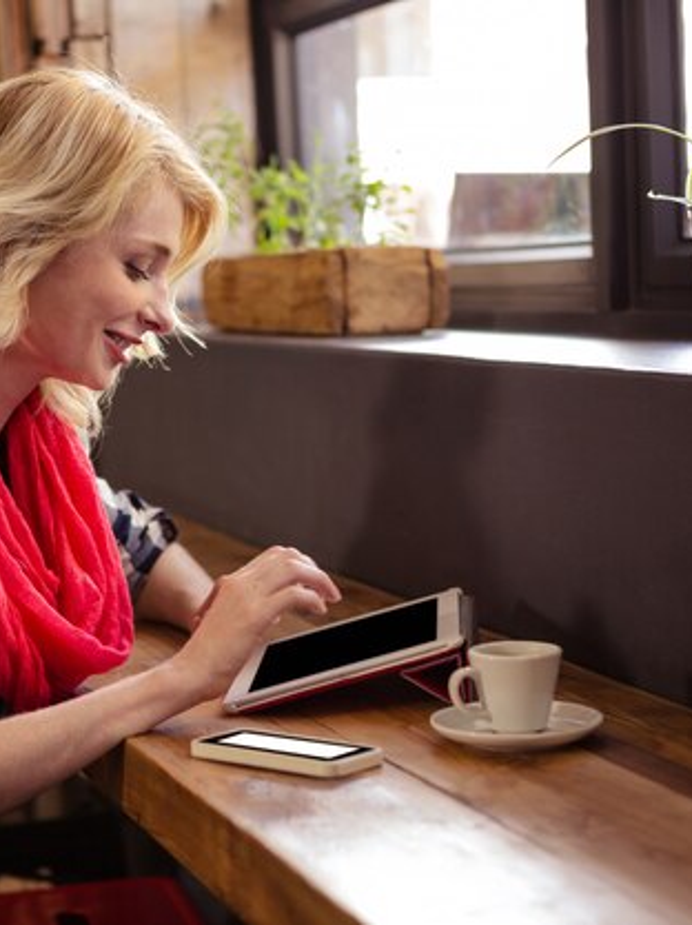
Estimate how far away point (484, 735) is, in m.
1.557
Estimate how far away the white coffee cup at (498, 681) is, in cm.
153.6
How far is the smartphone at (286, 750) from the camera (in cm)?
153.9
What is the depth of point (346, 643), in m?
1.761
